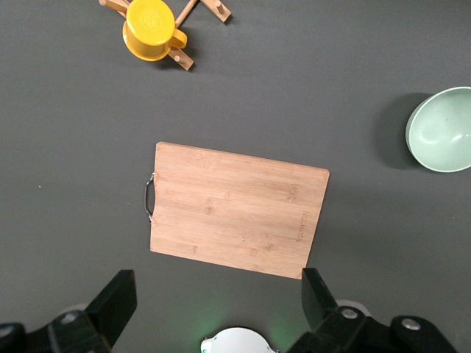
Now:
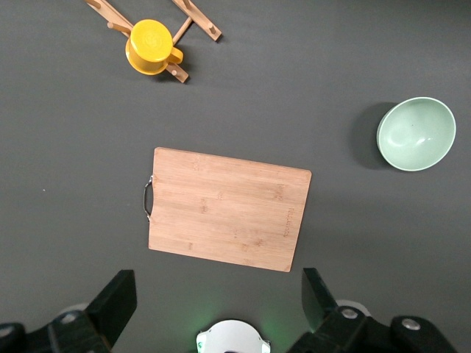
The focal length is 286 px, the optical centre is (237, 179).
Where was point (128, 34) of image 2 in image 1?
[125, 14]
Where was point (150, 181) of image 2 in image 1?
[151, 178]
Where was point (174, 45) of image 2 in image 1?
[178, 28]
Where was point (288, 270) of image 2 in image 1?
[300, 277]
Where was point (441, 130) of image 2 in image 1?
out of view
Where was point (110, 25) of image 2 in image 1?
[102, 2]
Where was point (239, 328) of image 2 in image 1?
[246, 336]
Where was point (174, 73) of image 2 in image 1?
[176, 59]
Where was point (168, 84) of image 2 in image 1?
[171, 71]
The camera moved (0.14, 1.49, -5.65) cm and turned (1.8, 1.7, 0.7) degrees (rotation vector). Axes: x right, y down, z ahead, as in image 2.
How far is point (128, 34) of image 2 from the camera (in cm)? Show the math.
Match in image 1: (125, 14)
Lens distortion: small
With the camera's turn undone = (125, 14) rotated by (-1.8, -1.7, -0.7) degrees = (115, 25)
Disparity in x = 115 - 128 = -13 px
Pixels from centre = 115 - 237 = -122 px
Depth = (focal length · move right - pixels from centre · move ahead) / disparity = (286 · 0.14 - (-122) · (-5.65)) / (-13) = (40.04 - 689.3) / (-13) = -649.26 / (-13) = 49.9 cm
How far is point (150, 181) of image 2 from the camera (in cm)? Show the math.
Match in image 1: (151, 178)
Lens distortion: small
With the camera's turn undone = (151, 178) rotated by (-1.8, -1.7, -0.7) degrees = (142, 188)
Disparity in x = 142 - 150 = -8 px, too small to triangulate
Depth ≈ 62.3 cm
